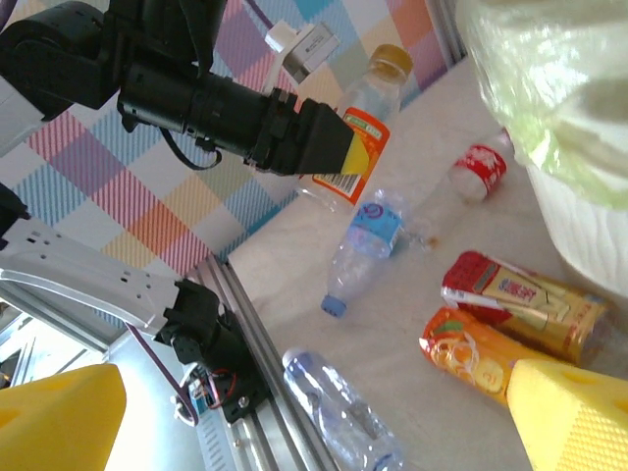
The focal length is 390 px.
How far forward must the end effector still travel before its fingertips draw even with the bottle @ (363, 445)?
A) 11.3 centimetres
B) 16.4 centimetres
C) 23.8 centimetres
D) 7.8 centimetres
B

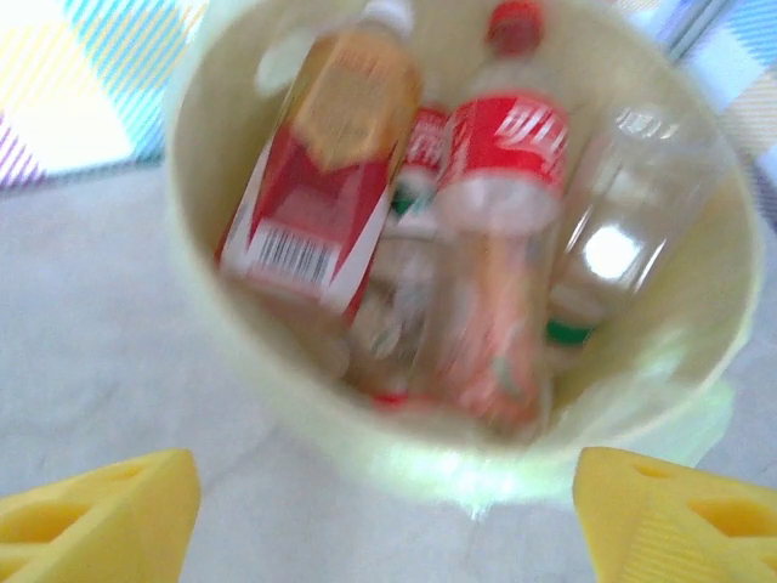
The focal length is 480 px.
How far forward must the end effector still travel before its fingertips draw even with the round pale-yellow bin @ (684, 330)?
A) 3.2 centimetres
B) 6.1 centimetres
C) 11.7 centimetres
C

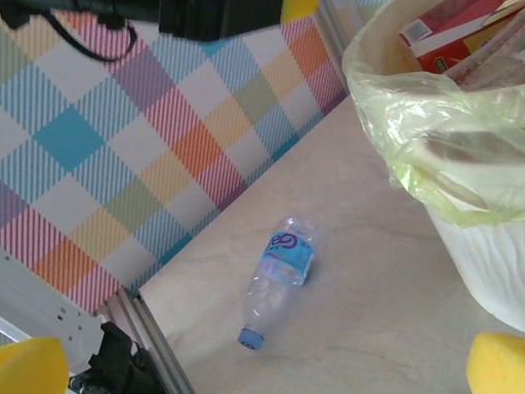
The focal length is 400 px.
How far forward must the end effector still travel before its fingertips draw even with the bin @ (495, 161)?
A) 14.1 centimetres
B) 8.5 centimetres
A

